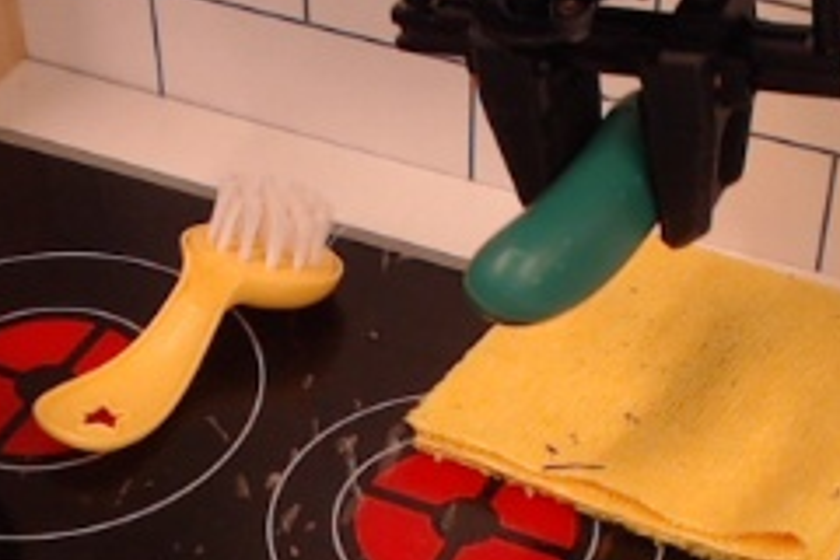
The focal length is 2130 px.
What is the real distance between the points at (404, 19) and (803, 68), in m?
0.091
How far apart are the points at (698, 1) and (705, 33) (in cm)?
0.8
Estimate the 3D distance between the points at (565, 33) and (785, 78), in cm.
4.8
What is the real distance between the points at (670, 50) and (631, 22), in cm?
1.9
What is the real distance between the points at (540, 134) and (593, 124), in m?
0.028
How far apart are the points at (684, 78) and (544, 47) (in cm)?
3.6
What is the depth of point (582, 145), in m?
0.478
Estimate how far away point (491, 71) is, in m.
0.450
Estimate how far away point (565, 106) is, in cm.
46.5
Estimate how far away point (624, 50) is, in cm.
44.2
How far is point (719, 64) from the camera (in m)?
0.426
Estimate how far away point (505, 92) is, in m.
0.452
